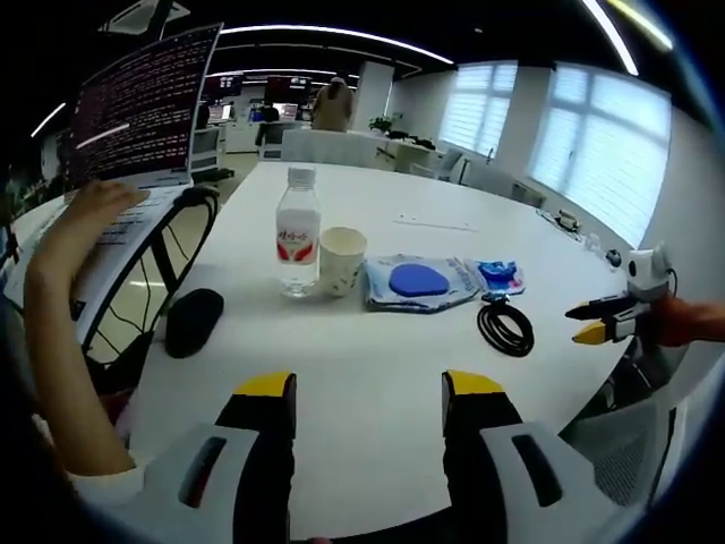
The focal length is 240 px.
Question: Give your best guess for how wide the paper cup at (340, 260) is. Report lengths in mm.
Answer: 55 mm

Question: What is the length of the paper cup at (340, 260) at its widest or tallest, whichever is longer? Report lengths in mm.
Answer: 97 mm

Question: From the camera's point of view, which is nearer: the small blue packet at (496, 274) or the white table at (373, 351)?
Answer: The white table

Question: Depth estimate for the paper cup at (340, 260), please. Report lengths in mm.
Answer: 291 mm

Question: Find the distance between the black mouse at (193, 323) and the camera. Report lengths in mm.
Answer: 219 mm

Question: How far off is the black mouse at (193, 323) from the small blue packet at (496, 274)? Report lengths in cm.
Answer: 51.6 cm

